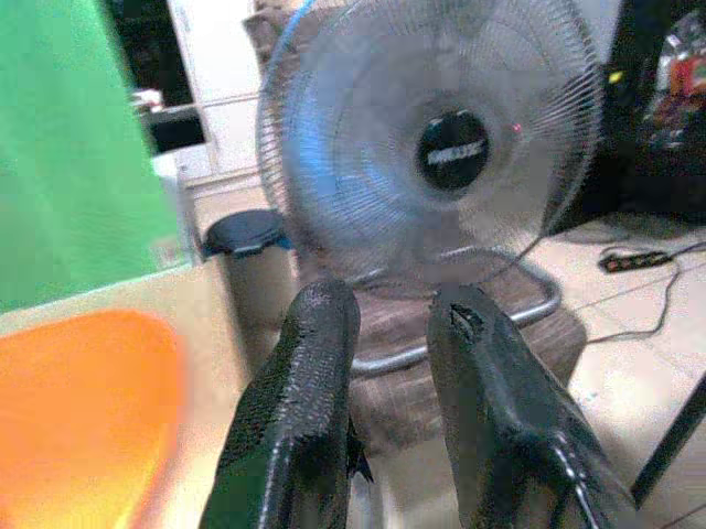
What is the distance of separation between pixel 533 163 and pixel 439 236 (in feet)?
0.481

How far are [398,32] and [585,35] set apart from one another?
0.215 m

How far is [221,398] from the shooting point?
26.0cm

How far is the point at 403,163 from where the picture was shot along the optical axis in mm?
522

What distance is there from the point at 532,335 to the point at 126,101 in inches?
20.70

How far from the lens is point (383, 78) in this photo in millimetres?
502

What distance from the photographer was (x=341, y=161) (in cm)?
52.7

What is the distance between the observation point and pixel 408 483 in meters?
0.822

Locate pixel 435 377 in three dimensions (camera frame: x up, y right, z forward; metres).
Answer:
(-0.024, 0.017, 0.094)

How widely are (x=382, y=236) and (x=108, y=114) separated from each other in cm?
33.6

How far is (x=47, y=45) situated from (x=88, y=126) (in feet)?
0.177

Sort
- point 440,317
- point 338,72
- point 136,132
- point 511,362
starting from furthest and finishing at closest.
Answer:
point 338,72, point 136,132, point 440,317, point 511,362

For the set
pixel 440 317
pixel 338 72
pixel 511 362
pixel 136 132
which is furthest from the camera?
pixel 338 72

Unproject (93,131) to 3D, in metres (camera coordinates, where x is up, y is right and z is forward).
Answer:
(0.098, -0.193, 0.329)

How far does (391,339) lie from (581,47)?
0.422 metres

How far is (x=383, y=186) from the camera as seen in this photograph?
54.2cm

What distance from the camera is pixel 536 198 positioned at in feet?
1.901

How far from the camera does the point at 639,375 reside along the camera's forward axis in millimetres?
921

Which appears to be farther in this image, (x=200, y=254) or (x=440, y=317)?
(x=200, y=254)

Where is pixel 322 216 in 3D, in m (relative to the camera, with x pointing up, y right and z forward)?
(0.059, -0.040, 0.556)

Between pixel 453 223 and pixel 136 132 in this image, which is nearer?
pixel 136 132

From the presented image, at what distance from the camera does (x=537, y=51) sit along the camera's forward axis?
19.92 inches

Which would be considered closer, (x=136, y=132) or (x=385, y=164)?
(x=136, y=132)
